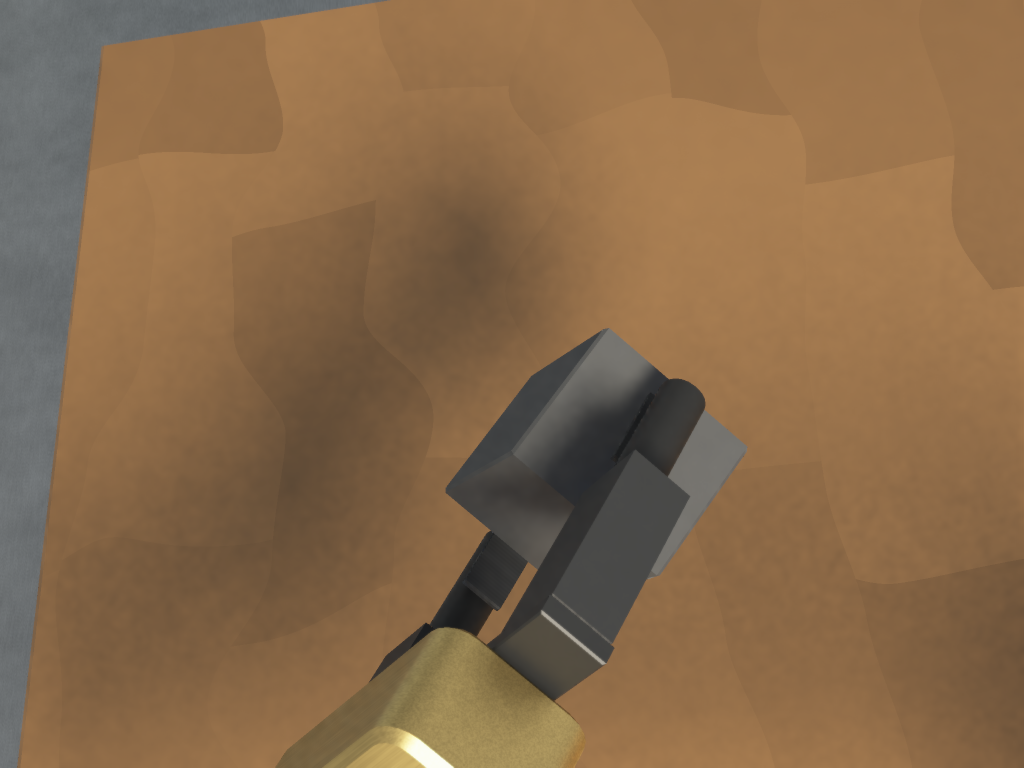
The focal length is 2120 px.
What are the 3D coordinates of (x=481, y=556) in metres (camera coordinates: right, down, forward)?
(-0.008, 0.047, 0.579)

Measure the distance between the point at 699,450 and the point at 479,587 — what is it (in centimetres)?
7.3

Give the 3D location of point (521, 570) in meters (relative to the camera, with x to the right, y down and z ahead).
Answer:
(0.003, 0.052, 0.585)

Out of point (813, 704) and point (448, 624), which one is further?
point (813, 704)

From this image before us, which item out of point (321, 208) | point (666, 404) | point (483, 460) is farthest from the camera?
point (321, 208)

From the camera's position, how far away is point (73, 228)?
1.803 meters

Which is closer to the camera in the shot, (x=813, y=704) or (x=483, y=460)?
(x=483, y=460)

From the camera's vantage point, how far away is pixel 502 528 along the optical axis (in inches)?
22.78

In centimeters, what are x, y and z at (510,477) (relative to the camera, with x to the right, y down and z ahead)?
(0.0, 2.4, 54.4)

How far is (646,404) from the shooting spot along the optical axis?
537mm

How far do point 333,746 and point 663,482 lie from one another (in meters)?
0.097

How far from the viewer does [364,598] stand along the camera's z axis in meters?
0.737

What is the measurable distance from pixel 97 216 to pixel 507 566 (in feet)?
1.192

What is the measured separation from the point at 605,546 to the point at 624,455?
45 mm

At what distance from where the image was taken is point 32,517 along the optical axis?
1613mm

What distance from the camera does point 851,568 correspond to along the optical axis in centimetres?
71.2

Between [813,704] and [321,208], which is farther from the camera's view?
[321,208]

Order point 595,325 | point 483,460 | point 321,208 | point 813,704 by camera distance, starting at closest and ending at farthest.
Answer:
1. point 483,460
2. point 813,704
3. point 595,325
4. point 321,208

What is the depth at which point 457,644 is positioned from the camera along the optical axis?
0.459 meters

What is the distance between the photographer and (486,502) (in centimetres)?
57.0

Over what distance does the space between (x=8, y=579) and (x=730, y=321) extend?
0.929 meters

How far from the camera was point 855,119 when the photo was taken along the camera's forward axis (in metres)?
0.842

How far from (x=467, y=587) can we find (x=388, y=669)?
100 mm
